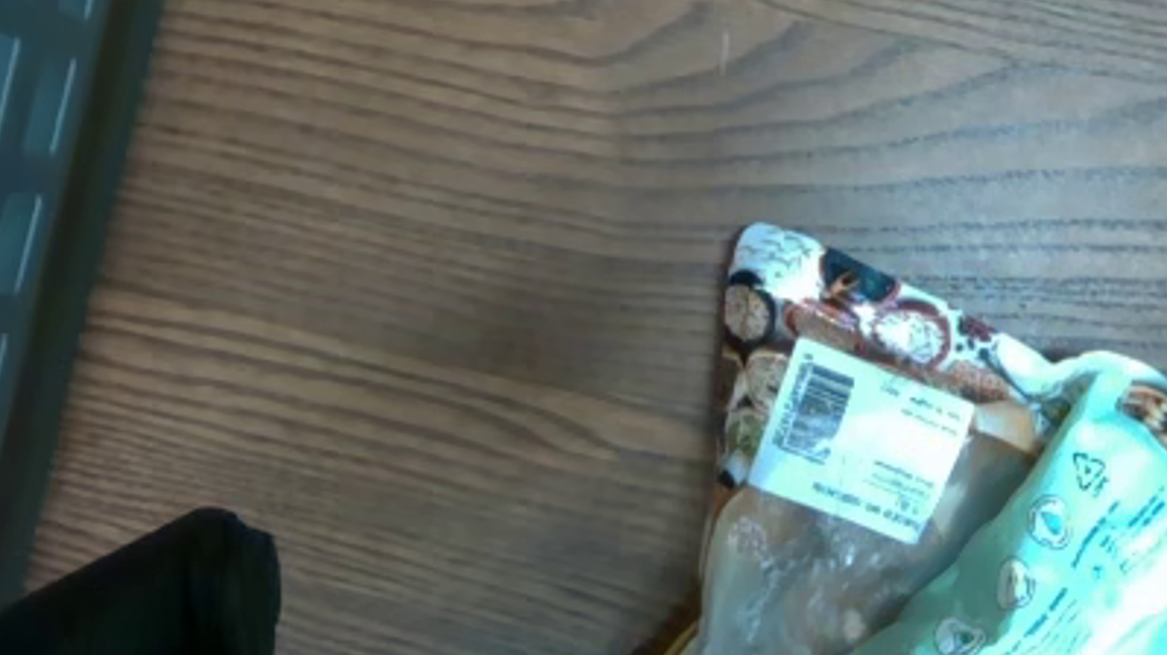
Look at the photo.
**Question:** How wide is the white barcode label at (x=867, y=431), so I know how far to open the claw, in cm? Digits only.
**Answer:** 4.8

